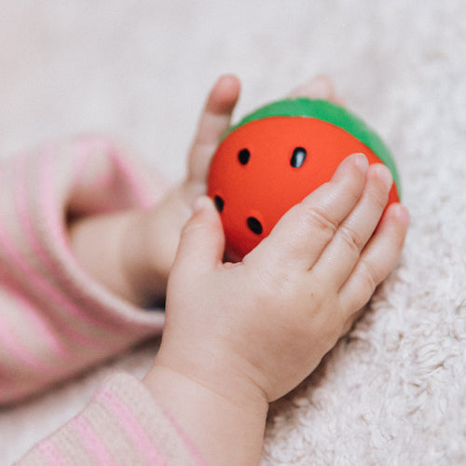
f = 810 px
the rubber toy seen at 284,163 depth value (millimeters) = 247
